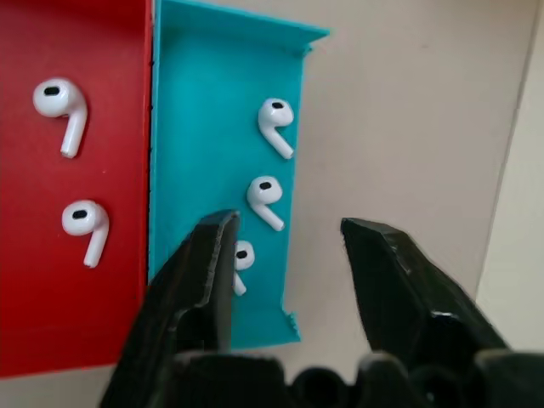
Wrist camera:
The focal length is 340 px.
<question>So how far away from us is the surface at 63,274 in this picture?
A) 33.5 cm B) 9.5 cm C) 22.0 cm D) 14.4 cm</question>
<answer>D</answer>
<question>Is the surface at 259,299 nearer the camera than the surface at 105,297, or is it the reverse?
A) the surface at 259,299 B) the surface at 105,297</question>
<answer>B</answer>
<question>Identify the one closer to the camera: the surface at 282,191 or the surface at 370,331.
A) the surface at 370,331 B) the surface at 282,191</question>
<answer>A</answer>
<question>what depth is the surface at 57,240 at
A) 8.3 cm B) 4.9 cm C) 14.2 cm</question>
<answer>C</answer>
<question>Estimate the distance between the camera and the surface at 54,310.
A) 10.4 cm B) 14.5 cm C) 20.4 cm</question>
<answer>B</answer>
